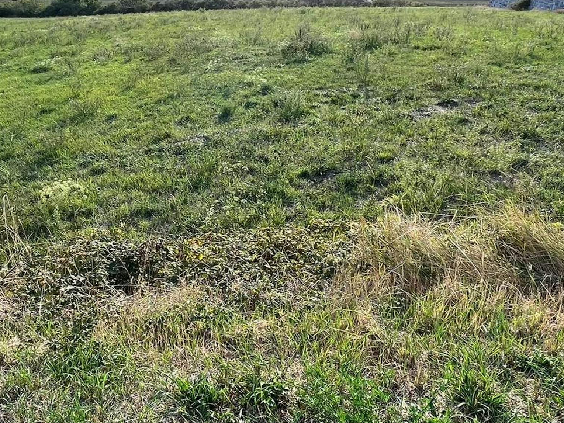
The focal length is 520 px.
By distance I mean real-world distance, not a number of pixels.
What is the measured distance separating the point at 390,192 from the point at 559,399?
4.29 meters

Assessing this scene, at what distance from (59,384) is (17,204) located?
443cm

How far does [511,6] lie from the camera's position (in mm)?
47841

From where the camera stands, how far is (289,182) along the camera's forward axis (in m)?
8.01

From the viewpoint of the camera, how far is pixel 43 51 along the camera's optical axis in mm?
19112

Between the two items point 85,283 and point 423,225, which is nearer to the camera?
point 85,283

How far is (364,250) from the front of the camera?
19.2 feet

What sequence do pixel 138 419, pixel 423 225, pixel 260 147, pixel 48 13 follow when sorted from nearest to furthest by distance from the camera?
1. pixel 138 419
2. pixel 423 225
3. pixel 260 147
4. pixel 48 13

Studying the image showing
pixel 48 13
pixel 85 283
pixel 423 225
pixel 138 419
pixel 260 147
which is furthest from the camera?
pixel 48 13

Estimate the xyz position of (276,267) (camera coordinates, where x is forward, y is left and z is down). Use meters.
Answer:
(5.74, 0.12, 0.56)

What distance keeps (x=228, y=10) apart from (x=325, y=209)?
3294 cm

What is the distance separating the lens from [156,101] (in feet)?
39.7

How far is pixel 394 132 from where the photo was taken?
32.4 ft

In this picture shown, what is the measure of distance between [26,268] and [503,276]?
4945mm

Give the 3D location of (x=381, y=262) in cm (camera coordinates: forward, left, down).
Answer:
(568, -96, 47)

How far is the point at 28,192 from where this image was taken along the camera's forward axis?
7576mm

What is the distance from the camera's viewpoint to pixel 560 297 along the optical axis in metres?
5.21

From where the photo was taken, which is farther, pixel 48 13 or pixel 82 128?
pixel 48 13

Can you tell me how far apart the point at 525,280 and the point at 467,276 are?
534mm

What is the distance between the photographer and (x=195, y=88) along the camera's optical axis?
13070mm

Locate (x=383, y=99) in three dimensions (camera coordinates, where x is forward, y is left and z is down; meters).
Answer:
(11.88, -2.16, -2.59)

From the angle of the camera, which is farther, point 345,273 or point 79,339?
point 345,273

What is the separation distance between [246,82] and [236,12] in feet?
68.0
